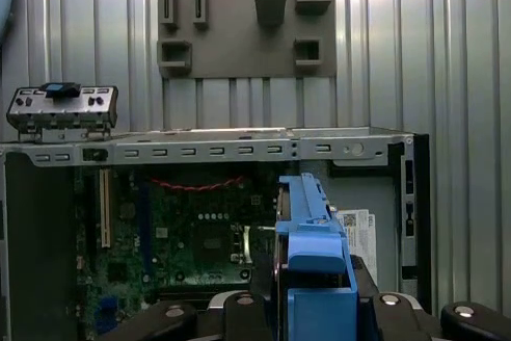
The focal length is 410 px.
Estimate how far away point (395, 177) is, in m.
0.329
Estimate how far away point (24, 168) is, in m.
0.350
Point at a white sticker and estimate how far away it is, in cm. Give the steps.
Pixel: (357, 221)
Edge pixels: (353, 210), (376, 272)
Size in the image = √((376 - 353)² + (272 - 210)²) = 66 px
True size ≈ 5.4 cm
Depth = focal length · true size / size in the image = 410 · 5.4 / 66 = 33.5 cm
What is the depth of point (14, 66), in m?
0.484
